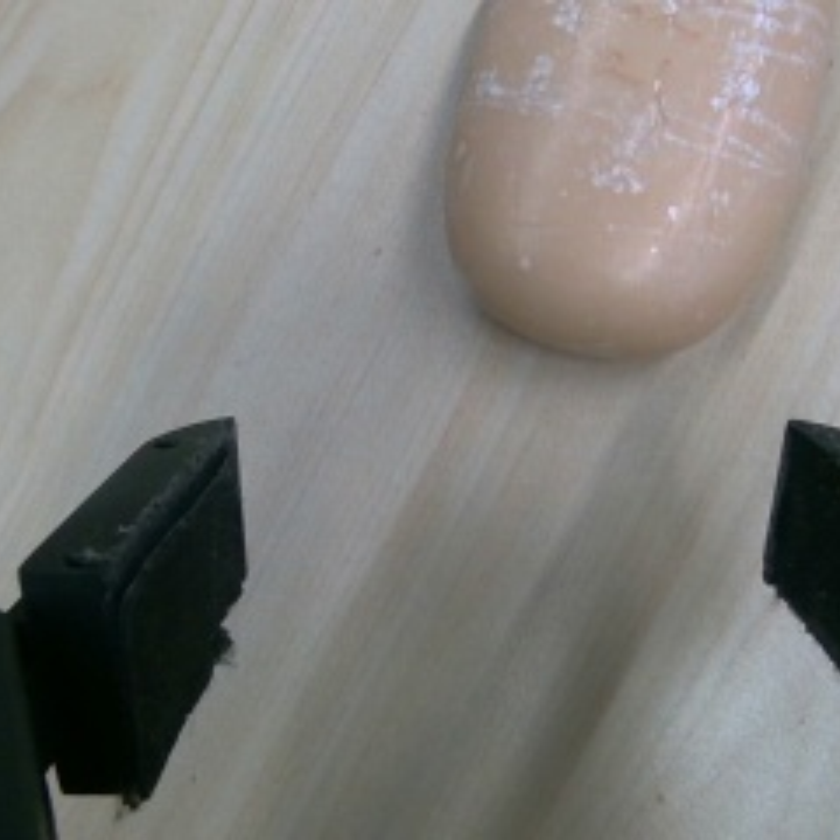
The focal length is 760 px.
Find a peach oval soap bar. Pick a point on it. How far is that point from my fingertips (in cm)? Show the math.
Where the fingertips would meet: pixel (510, 463), depth ≈ 11.2 cm
Peach oval soap bar: pixel (638, 106), depth ≈ 11.6 cm
Forward = object depth - fingertip depth = 11.6 - 11.2 = 0.4 cm
Right of the fingertips ≈ 2.0 cm
Down from the fingertips ≈ -5.5 cm
Straight-line distance = sqrt(forward^2 + right^2 + down^2) = sqrt(0.4^2 + 2.0^2 + (-5.5)^2) = 5.9 cm
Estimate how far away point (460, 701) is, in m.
0.135
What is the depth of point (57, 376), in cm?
15.0
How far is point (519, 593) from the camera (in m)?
0.136
